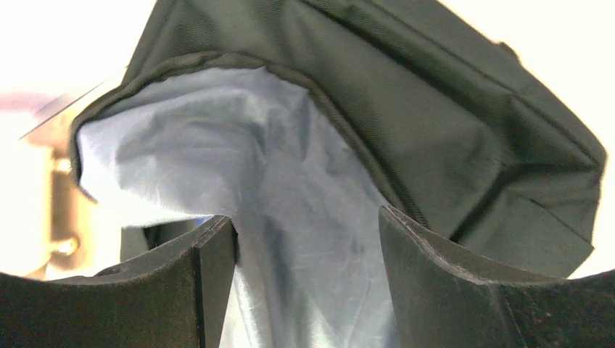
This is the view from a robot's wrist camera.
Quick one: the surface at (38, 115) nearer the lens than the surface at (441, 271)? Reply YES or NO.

NO.

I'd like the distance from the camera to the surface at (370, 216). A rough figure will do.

Approximately 22cm.

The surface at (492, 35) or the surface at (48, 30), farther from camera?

Probably the surface at (48, 30).

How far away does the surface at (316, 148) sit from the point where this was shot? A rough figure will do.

The depth is 23cm.

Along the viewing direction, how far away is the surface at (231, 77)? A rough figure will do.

Somewhere near 21cm.

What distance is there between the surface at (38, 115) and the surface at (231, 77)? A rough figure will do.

Somewhere around 50cm.

